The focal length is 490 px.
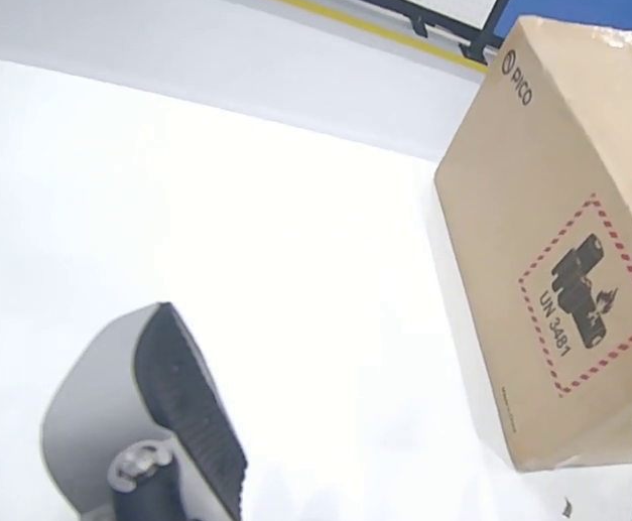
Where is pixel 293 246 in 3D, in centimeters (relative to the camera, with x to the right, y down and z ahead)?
(-1.5, -1.0, 38.0)

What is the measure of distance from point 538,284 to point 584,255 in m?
0.044

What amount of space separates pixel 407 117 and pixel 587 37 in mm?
1586

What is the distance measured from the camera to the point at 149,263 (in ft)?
1.113

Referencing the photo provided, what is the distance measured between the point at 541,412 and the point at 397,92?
1.886 metres

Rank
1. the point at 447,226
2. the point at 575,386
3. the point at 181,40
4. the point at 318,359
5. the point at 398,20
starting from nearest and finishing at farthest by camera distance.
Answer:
the point at 575,386 → the point at 318,359 → the point at 447,226 → the point at 181,40 → the point at 398,20

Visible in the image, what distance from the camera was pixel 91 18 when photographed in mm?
1706

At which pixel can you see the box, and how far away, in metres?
[575,251], 0.264 metres

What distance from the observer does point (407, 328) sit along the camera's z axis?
0.354 meters

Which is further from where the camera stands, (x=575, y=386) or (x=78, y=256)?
(x=78, y=256)

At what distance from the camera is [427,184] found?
0.480 metres

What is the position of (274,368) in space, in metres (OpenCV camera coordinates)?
(-0.026, 0.067, 0.308)

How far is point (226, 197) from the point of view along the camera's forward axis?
0.397m

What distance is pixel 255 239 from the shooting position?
37.6 centimetres

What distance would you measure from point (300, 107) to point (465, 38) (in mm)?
1185

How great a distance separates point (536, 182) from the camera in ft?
1.010

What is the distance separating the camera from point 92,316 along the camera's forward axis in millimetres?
305

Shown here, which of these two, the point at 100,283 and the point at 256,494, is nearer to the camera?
the point at 256,494
